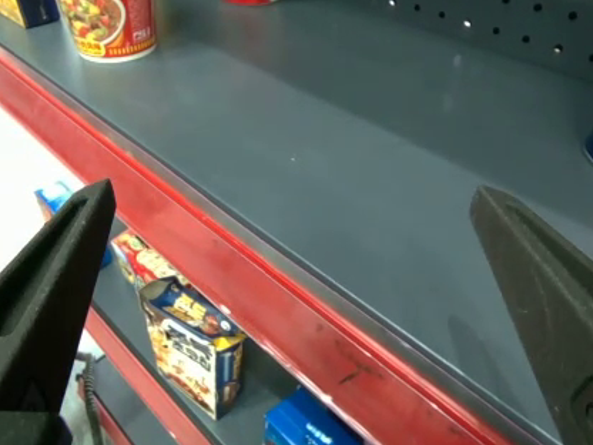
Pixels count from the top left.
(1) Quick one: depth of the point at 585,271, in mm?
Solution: 95 mm
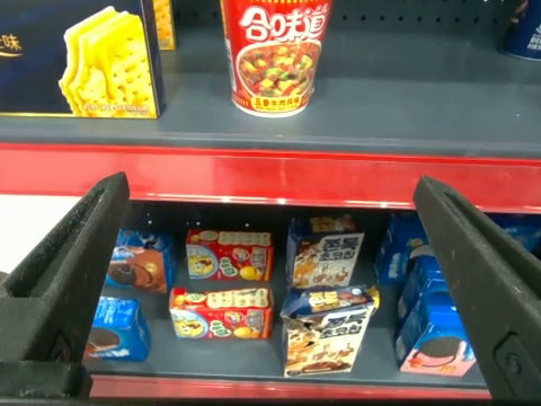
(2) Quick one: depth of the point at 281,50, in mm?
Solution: 268 mm
